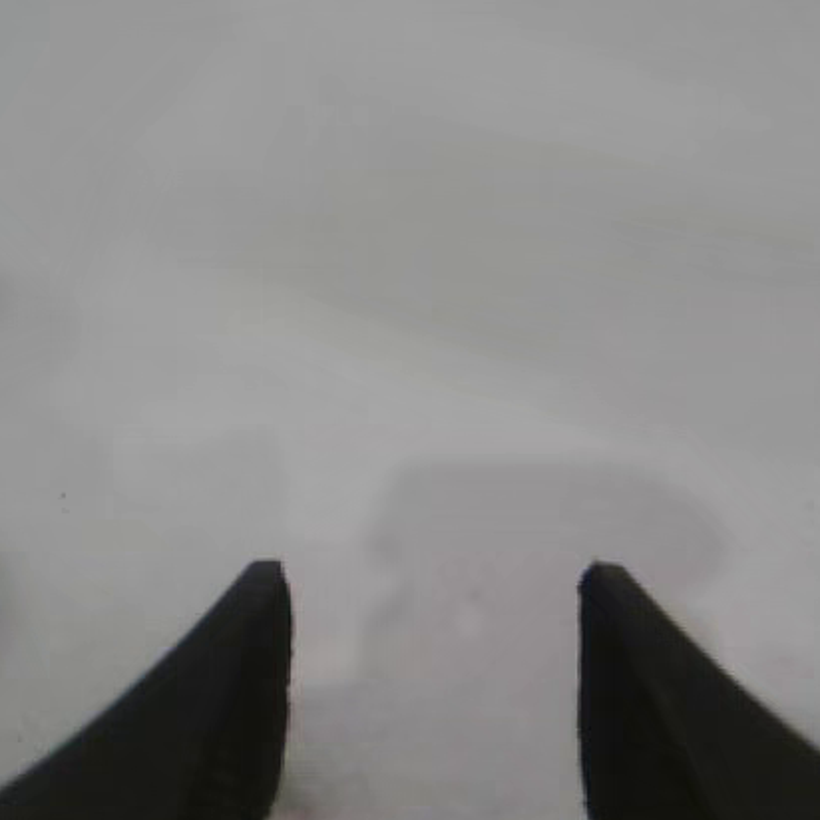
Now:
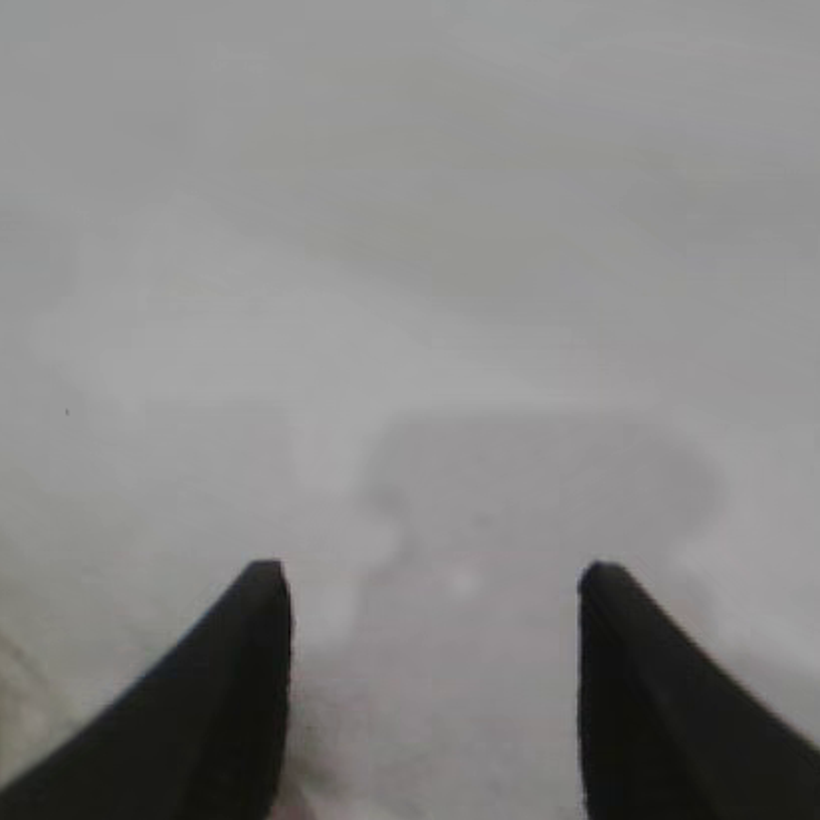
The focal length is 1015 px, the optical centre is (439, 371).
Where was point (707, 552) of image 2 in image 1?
[706, 587]
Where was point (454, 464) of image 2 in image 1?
[451, 508]
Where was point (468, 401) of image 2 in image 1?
[463, 444]
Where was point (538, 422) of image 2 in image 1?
[533, 464]
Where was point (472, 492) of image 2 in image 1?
[470, 536]
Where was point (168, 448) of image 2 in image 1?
[167, 503]
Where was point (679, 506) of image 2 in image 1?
[676, 542]
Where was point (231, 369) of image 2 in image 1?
[228, 421]
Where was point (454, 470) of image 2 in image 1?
[452, 514]
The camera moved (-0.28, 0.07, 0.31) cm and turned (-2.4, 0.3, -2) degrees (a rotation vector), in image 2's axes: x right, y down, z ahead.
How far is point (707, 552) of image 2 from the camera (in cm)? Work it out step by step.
In image 1: (706, 587)
Lens distortion: small
Without the rotation = (706, 587) rotated by (2.4, -0.3, 2) degrees = (691, 552)
Shift in x = 691 - 707 = -16 px
Pixels from centre = 691 - 439 = 252 px
Depth = (focal length * move right - pixels from centre * move ahead) / shift = (1015 * (-0.28) - 252 * 0.31) / (-16) = (-284.2 - 78.12) / (-16) = -362.32 / (-16) = 22.6 cm
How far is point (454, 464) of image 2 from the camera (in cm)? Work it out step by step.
In image 1: (451, 508)
Lens distortion: small
Without the rotation = (451, 508) rotated by (2.4, -0.3, 2) degrees = (442, 465)
Shift in x = 442 - 454 = -12 px
Pixels from centre = 442 - 439 = 3 px
Depth = (focal length * move right - pixels from centre * move ahead) / shift = (1015 * (-0.28) - 3 * 0.31) / (-12) = (-284.2 - 0.93) / (-12) = -285.13 / (-12) = 23.8 cm
